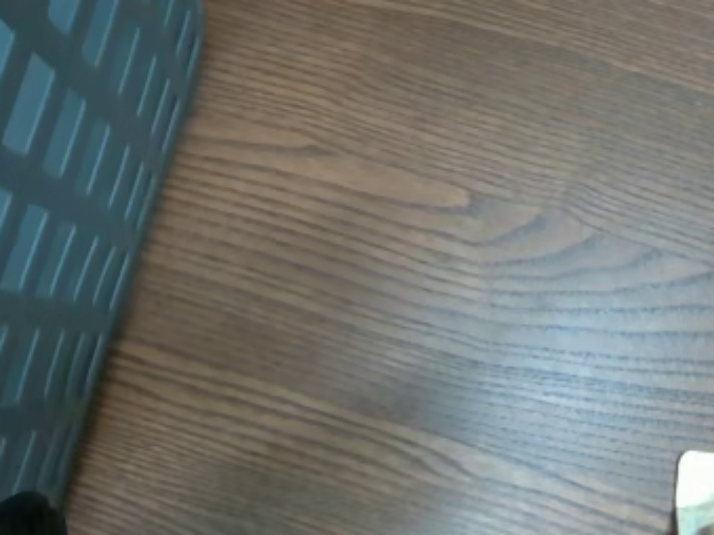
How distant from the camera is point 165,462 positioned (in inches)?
13.34

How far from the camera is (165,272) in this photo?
355 millimetres

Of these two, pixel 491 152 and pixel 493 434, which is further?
pixel 491 152

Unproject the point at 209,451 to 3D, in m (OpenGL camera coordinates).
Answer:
(-0.071, -0.090, -0.339)

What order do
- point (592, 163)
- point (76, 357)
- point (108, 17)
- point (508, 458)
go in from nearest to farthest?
point (108, 17) → point (76, 357) → point (508, 458) → point (592, 163)

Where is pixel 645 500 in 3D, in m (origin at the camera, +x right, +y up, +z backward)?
(0.143, -0.115, -0.322)

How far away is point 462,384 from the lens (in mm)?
337

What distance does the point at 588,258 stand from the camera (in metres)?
0.345

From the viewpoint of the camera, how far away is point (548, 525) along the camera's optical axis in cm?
32.3

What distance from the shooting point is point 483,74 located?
0.365m

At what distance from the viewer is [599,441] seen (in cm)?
32.9

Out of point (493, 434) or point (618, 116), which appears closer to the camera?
point (493, 434)

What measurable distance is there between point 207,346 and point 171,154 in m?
0.095

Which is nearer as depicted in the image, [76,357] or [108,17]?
[108,17]

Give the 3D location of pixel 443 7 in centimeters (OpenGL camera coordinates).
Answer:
(4.8, 14.1, -37.3)

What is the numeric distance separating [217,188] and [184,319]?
0.069 metres

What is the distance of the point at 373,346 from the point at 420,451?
57 mm

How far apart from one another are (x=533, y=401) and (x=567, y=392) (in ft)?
0.058

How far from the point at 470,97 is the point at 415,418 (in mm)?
170

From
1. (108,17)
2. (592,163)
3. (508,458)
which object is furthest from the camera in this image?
(592,163)

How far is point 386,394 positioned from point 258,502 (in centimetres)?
8.1

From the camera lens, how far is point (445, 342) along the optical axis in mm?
342

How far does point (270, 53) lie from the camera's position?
1.223 ft
